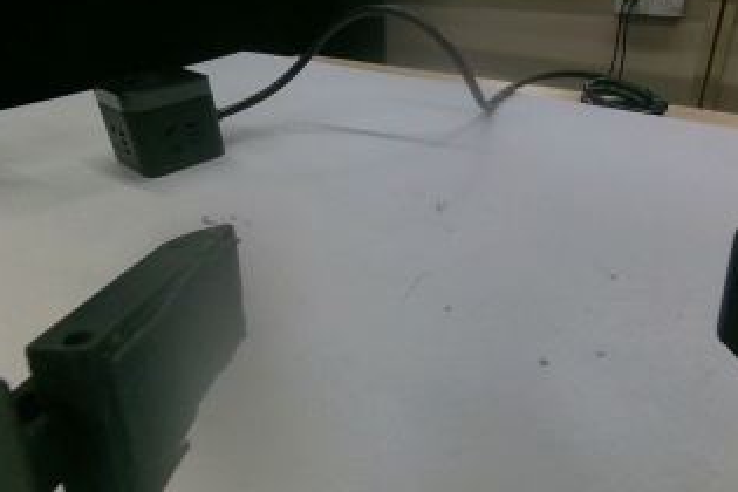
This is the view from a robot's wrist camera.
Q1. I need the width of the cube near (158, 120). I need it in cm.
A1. 6.9 cm.

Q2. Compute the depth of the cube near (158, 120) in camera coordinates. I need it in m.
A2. 0.325 m.

